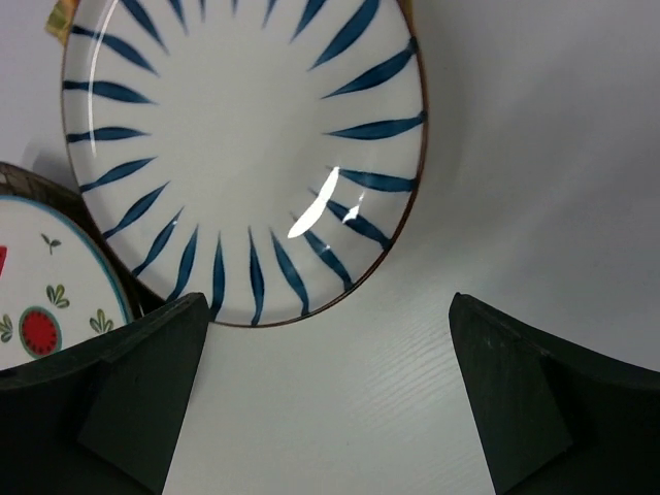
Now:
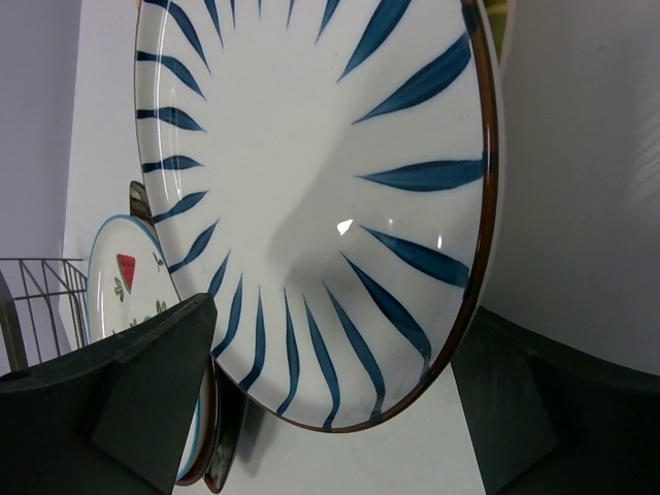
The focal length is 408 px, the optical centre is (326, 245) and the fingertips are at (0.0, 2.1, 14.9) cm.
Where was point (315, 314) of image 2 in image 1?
[281, 240]
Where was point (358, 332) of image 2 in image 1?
[323, 244]
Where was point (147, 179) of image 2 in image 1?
[73, 150]
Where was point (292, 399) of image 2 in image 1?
[260, 313]
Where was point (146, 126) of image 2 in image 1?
[75, 98]
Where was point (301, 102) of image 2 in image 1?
[273, 84]
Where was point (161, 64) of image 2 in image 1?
[101, 41]
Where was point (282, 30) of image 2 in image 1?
[256, 29]
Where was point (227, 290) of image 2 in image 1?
[176, 243]
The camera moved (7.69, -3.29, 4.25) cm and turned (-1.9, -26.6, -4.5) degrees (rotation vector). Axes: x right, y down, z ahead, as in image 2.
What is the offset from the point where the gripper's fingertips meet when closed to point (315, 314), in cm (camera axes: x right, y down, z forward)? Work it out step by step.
In image 1: (281, 240)
Lens distortion: small
Without the rotation = (281, 240) rotated by (1.9, 26.6, 4.5) degrees = (478, 230)
Shift in x = 478 - 315 = 163 px
Pixels from centre = 478 - 326 = 152 px
Depth = (focal length * move right - pixels from centre * move ahead) / shift = (408 * 7.69 - 152 * 4.25) / 163 = (3137.52 - 646) / 163 = 2491.52 / 163 = 15.3 cm
Right of the camera = (x - centre x) * depth / focal length = (315 - 326) * 15.3 / 408 = -0.4 cm
Down from the camera = (y - centre y) * depth / focal length = (314 - 245) * 15.3 / 408 = 2.6 cm
Offset = (right, down, depth) - fingertips = (-0.4, 2.6, 15.3) - (0.0, 2.1, 14.9) = (-0.4, 0.5, 0.4) cm
Is that point where the fingertips would close? yes
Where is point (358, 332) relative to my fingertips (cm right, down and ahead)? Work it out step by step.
In image 1: (323, 244)
Lens distortion: small
Without the rotation = (323, 244) rotated by (1.9, 26.6, 4.5) degrees = (527, 237)
Shift in x = 527 - 358 = 169 px
Pixels from centre = 527 - 326 = 201 px
Depth = (focal length * move right - pixels from centre * move ahead) / shift = (408 * 7.69 - 201 * 4.25) / 169 = (3137.52 - 854.25) / 169 = 2283.27 / 169 = 13.5 cm
Right of the camera = (x - centre x) * depth / focal length = (358 - 326) * 13.5 / 408 = 1.1 cm
Down from the camera = (y - centre y) * depth / focal length = (332 - 245) * 13.5 / 408 = 2.9 cm
Offset = (right, down, depth) - fingertips = (1.1, 2.9, 13.5) - (0.0, 2.1, 14.9) = (1.1, 0.8, -1.4) cm
Is that point where the fingertips would close? yes
